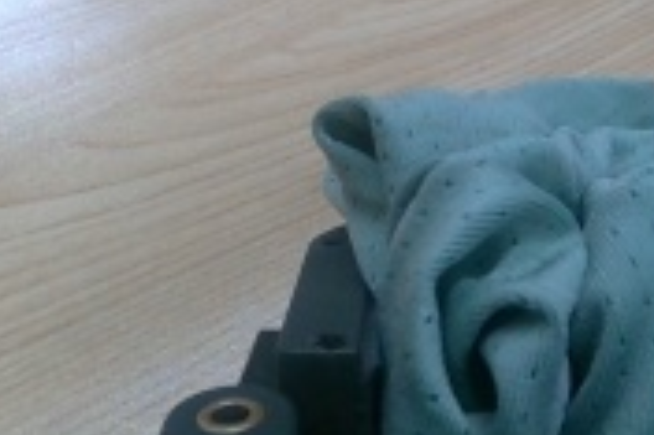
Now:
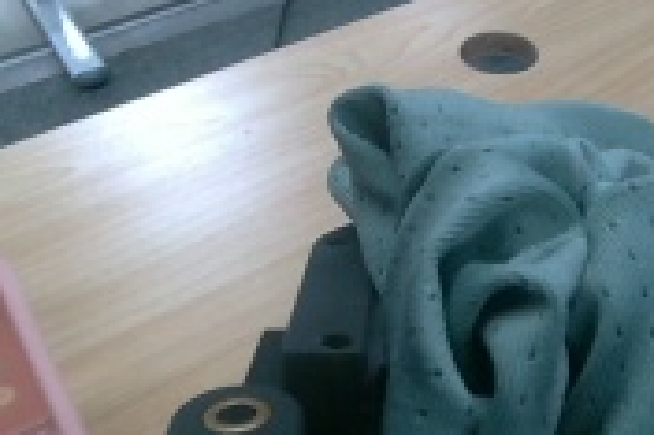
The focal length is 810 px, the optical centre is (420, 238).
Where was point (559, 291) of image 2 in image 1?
moved
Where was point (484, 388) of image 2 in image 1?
on the gripper
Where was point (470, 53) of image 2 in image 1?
out of view
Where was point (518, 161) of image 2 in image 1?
moved
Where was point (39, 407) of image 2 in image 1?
out of view
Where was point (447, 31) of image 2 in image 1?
out of view
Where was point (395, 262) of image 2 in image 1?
on the gripper
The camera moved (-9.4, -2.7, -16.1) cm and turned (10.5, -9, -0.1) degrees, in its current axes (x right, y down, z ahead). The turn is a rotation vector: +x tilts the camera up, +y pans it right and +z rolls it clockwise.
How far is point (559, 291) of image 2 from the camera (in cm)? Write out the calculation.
Match in image 1: it moved, so can't triangulate
Estimated depth ≈ 8.0 cm
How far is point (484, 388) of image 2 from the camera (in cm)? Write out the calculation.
Match in image 1: it moves with the camera, so can't triangulate
Estimated depth ≈ 8.3 cm
